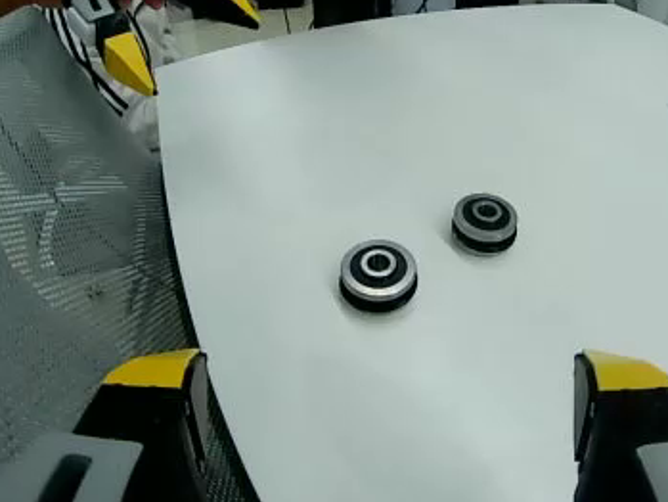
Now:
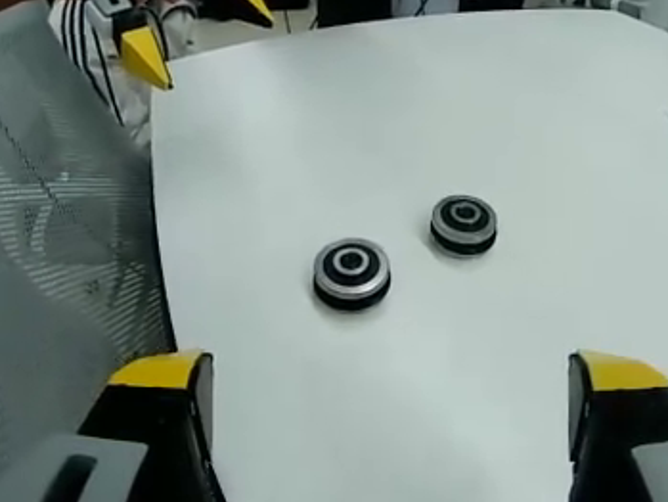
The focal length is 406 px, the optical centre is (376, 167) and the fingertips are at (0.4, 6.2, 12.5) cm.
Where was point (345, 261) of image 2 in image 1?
[372, 263]
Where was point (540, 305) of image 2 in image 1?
[560, 301]
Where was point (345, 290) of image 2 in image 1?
[373, 292]
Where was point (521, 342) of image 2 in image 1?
[534, 342]
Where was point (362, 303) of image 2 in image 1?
[389, 305]
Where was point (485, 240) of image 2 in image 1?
[506, 238]
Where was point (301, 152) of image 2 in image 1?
[313, 154]
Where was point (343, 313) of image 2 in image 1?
[370, 315]
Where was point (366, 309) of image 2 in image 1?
[393, 311]
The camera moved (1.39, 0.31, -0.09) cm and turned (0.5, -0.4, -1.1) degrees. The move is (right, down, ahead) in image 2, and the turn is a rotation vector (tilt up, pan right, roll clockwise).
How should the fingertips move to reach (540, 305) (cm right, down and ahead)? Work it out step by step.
In image 1: (560, 301)
Lens distortion: too large to triangulate
Estimated depth: about 21.6 cm
Right of the camera: about 9.7 cm
Down from the camera: about 8.1 cm
From the fingertips = (right, down, depth) - fingertips = (9.7, 8.1, 21.6) - (0.4, 6.2, 12.5) = (9.3, 1.9, 9.1) cm
Would the fingertips close on that exact spot? no
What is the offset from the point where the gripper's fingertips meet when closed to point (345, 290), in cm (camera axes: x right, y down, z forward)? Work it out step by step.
In image 1: (373, 292)
Lens distortion: small
With the camera's turn undone = (373, 292) rotated by (-0.5, 0.4, 1.1) degrees = (373, 296)
Parallax in x = 373 - 345 = 28 px
Pixels from centre = 373 - 376 = -3 px
Depth = (focal length * move right - pixels from centre * move ahead) / parallax = (406 * 1.39 - (-3) * (-0.09)) / 28 = (564.34 - 0.27) / 28 = 564.07 / 28 = 20.1 cm
Right of the camera: about -1.6 cm
Down from the camera: about 6.3 cm
From the fingertips = (right, down, depth) - fingertips = (-1.6, 6.3, 20.1) - (0.4, 6.2, 12.5) = (-2.0, 0.1, 7.6) cm
Would the fingertips close on that exact spot? no
